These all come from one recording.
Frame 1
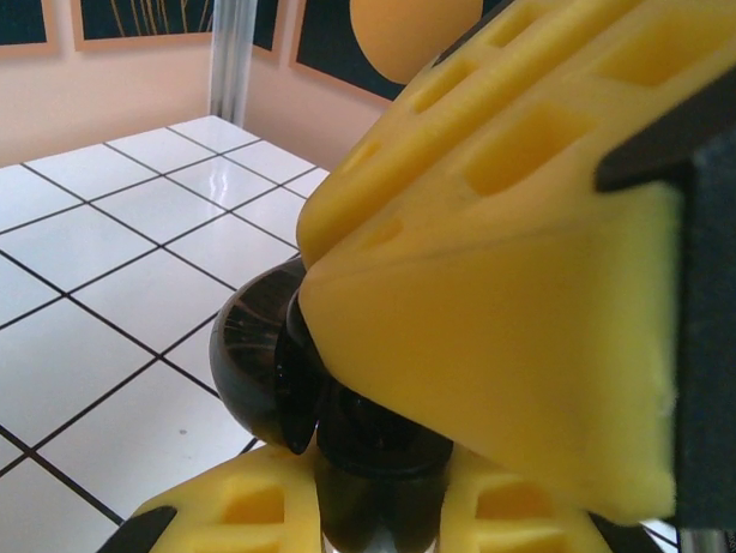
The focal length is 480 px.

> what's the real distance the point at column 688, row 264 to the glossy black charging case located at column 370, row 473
Roughly 2 inches.
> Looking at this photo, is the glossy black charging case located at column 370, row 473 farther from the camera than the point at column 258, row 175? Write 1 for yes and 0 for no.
0
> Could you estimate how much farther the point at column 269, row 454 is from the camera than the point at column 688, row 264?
2 inches behind.
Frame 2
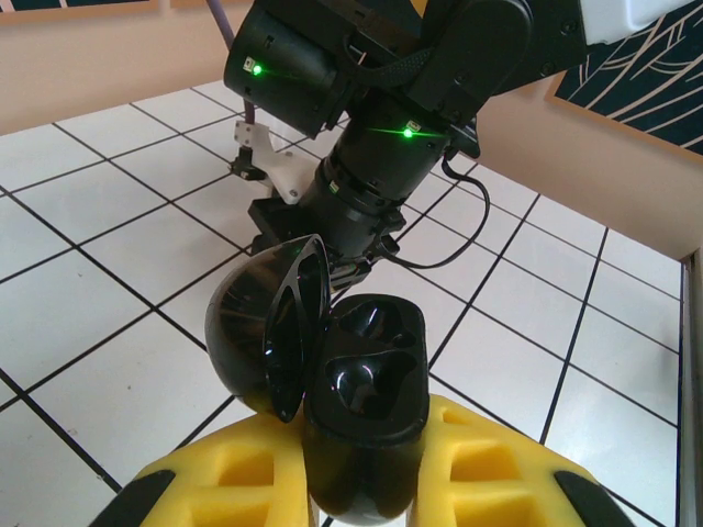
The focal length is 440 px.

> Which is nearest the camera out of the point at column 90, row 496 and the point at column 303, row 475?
Going with the point at column 303, row 475.
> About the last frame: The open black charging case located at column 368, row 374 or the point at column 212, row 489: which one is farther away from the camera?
That would be the open black charging case located at column 368, row 374.
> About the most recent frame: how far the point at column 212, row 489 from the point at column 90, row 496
My estimate is 10 inches.
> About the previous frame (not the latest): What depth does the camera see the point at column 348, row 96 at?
About 27 inches.
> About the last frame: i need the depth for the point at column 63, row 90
Somewhere near 20 inches.
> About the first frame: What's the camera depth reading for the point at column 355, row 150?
About 3 inches from the camera.
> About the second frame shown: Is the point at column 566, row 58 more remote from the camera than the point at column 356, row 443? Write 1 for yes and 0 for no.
1
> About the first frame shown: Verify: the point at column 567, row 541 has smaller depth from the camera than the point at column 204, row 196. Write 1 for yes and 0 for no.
1
